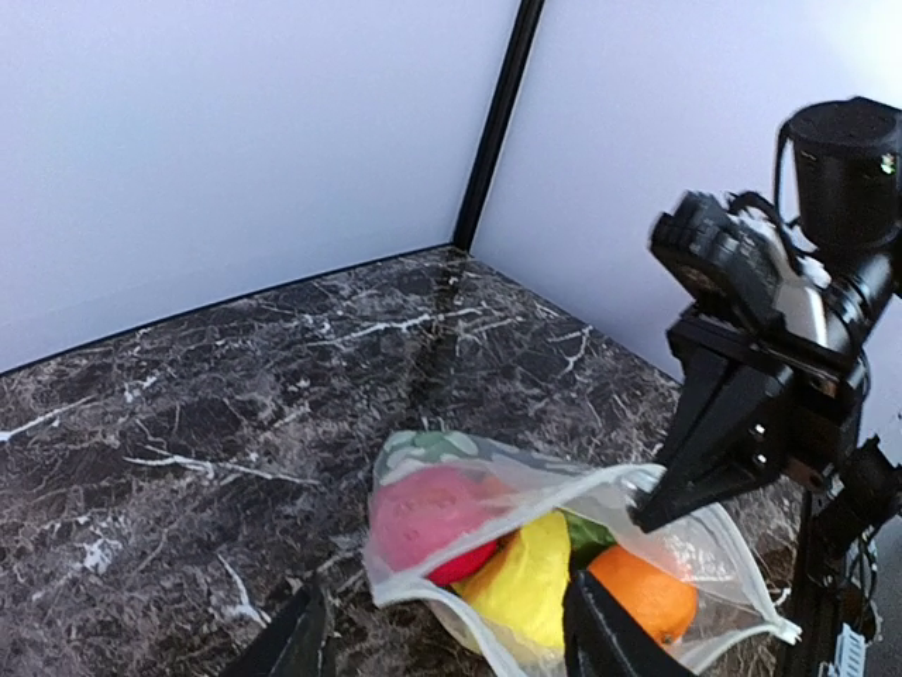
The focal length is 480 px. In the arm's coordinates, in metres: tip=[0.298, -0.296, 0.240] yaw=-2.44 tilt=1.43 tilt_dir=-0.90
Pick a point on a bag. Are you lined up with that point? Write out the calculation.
Bag: at (699, 549)
Spot straight below the gripper: below the picture
Gap right in the picture: about 0.146 m
Gap up in the picture: about 0.065 m
Picture right, in the arm's axes = (cos(yaw), sin(yaw)) = (cos(-2.44), sin(-2.44)) = (-0.764, -0.645)
Picture up, in the arm's axes = (-sin(yaw), cos(yaw)) = (0.645, -0.764)
Move = gap right * picture right + gap up * picture up = 0.146 * (-0.764, -0.645) + 0.065 * (0.645, -0.764) = (-0.070, -0.144) m
Goal = tip + move = (0.298, -0.296) + (-0.070, -0.144) = (0.228, -0.440) m
Length of the move = sqrt((-0.070)^2 + (-0.144)^2) = 0.160 m
Lined up (within 0.02 m)? 0.160 >= 0.02, so no
